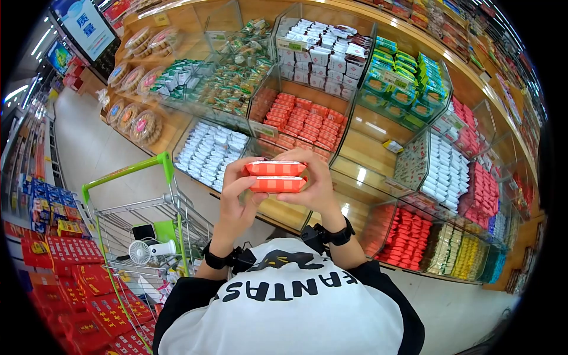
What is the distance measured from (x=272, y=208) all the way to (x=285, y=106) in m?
0.454

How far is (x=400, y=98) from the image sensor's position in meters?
0.446

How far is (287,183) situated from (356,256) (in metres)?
0.245

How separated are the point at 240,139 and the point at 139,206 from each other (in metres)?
0.454

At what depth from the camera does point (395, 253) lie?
0.544 metres

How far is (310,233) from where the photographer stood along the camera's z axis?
12.28 inches

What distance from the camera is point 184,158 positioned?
700 millimetres

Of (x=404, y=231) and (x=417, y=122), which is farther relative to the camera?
(x=404, y=231)

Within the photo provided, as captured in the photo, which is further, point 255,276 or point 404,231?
point 404,231

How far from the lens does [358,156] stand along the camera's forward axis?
67.1 cm

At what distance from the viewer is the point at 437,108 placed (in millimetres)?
378

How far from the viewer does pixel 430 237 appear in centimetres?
53.9

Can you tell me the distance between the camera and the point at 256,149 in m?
0.709

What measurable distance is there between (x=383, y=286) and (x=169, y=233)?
0.752m

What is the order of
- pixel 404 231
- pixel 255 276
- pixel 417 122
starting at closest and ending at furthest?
pixel 255 276 → pixel 417 122 → pixel 404 231

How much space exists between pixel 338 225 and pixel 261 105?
0.495 m

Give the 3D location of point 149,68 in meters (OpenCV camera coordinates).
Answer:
(-0.850, -0.681, 0.872)

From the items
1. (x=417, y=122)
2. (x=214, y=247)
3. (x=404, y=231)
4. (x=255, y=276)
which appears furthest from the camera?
(x=404, y=231)

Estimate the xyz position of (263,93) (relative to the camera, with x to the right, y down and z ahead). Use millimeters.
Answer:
(-41, -264, 600)

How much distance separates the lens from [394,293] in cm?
19.1

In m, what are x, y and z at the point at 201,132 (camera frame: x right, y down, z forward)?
(-0.319, -0.157, 0.730)

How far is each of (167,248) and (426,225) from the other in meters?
1.073

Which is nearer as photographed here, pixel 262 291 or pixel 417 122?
pixel 262 291
